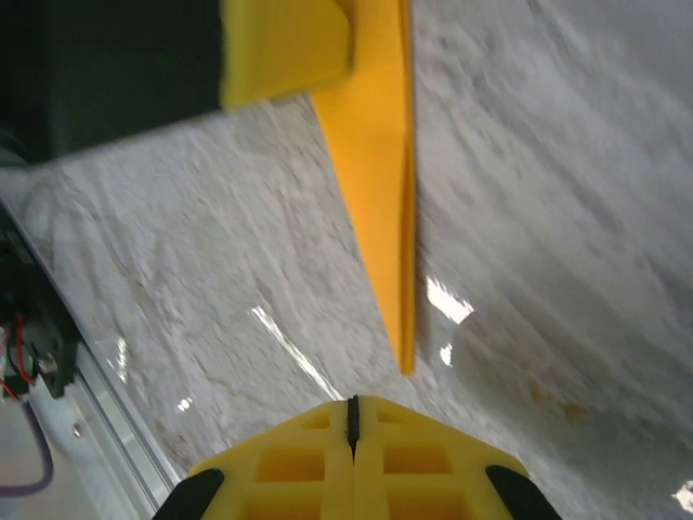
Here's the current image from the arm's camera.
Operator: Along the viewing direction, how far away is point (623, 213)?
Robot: Its depth is about 7.9 cm.
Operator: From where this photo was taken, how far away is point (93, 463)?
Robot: Maybe 29.5 cm.
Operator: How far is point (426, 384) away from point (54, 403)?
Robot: Roughly 34.3 cm in a straight line.
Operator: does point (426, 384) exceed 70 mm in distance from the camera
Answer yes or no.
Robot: Yes
